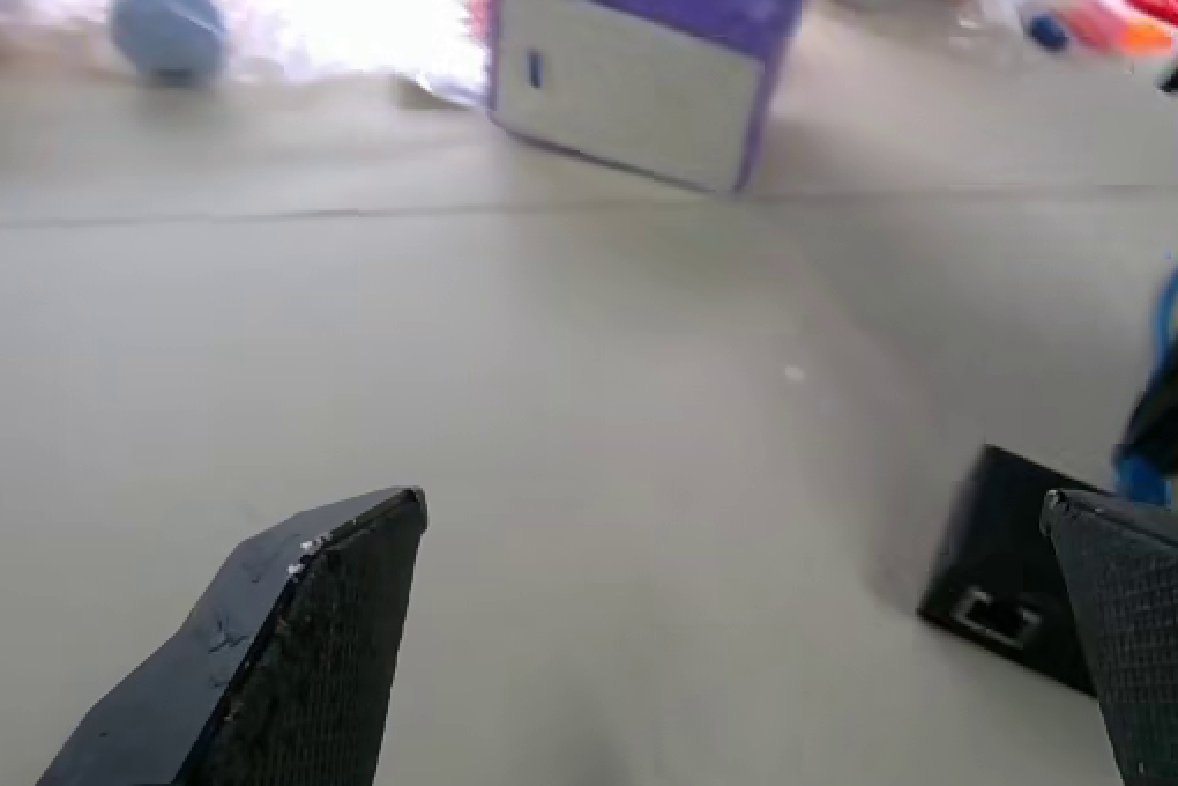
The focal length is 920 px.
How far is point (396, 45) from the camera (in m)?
0.30
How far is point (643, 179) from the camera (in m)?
0.29
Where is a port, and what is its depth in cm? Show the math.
Position in the image: (985, 616)
Edge pixels: (958, 602), (1033, 633)
Size in pixels = sqrt((1033 - 958)**2 + (633 - 602)**2) = 81 px
Physical size ~ 1.5 cm
Depth = focal length * physical size / size in pixels = 920 * 1.5 / 81 = 17.0 cm
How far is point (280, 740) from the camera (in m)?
0.07
